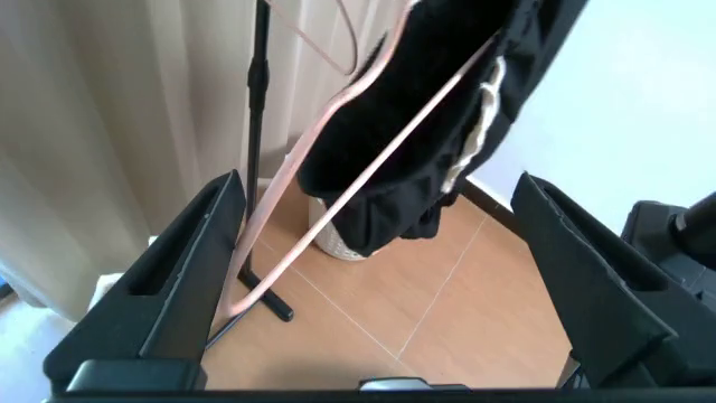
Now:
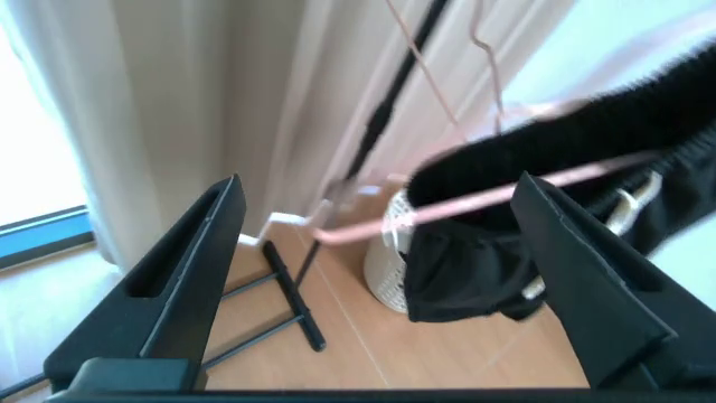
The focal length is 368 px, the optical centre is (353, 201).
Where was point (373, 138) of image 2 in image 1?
[259, 98]
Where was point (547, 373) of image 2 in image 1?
[500, 271]
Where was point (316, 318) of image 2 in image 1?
[277, 292]
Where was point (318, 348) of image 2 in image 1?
[287, 318]
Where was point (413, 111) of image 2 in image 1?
[309, 65]
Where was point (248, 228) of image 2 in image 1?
hidden
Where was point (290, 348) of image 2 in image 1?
[260, 326]
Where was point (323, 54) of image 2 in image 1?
[191, 26]
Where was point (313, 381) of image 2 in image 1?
[292, 349]
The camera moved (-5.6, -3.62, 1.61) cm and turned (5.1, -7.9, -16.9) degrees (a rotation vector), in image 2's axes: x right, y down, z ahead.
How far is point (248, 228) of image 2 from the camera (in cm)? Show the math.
Same point in image 1: hidden, so can't triangulate
Depth ~ 125.3 cm
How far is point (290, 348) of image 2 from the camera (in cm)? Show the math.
Same point in image 1: (260, 326)
Lens distortion: small
Corrected for the turn = (260, 326) rotated by (-5.1, 7.9, 16.9) degrees = (273, 333)
Parallax in x = 273 - 290 = -17 px
Pixels from centre = 273 - 353 = -80 px
Depth = (focal length * move right - pixels from centre * move ahead) / parallax = (368 * (-5.6) - (-80) * 1.61) / (-17) = (-2060.8 - (-128.8)) / (-17) = -1932 / (-17) = 113.6 cm
